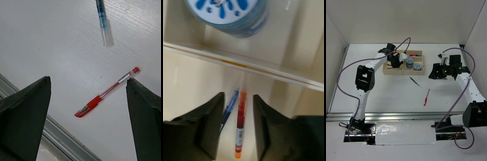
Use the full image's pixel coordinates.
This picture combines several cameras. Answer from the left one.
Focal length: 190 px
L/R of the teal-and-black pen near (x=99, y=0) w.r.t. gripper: Right
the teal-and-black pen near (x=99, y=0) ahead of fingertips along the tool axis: 19 centimetres
